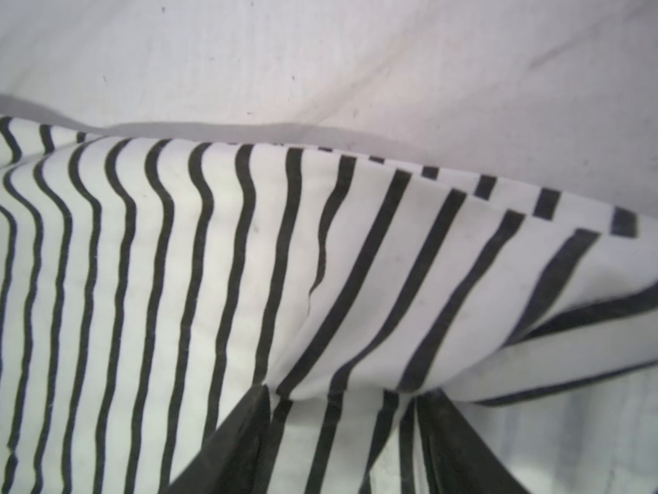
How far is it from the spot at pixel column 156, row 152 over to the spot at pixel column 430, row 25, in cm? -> Around 10.8 cm.
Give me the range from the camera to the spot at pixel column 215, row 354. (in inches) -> Around 4.6 in.
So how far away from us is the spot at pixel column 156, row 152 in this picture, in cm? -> Around 10.8 cm.
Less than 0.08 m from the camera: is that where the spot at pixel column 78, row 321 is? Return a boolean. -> False
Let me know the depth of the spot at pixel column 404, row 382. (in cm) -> Around 8.2 cm.
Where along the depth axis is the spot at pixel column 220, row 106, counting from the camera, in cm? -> Around 11.4 cm.
